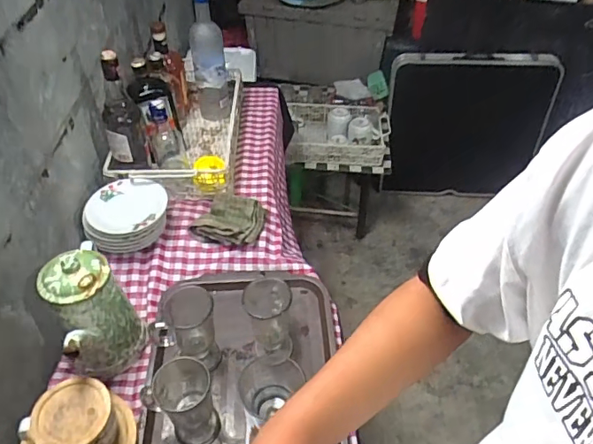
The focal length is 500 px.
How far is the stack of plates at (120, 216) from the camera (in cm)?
94.9
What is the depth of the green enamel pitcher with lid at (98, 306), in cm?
76.1
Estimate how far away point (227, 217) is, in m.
0.96
